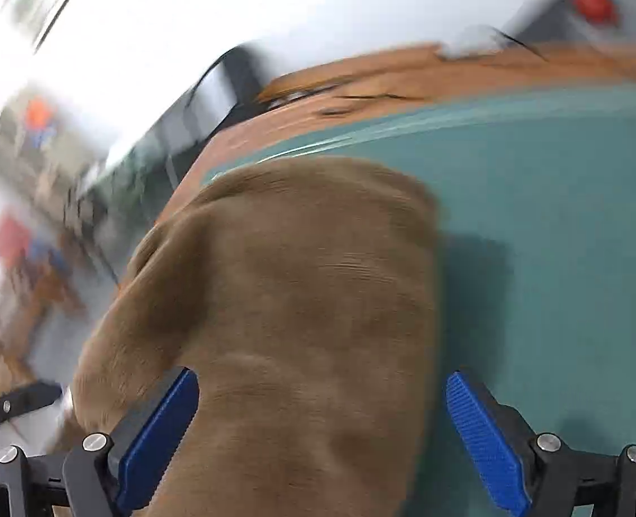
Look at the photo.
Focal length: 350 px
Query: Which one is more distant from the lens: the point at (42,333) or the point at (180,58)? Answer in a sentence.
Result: Between the point at (180,58) and the point at (42,333), the one that lies farther from the camera is the point at (42,333).
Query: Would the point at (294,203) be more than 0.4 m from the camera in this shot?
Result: No.
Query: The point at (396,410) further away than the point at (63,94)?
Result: No.
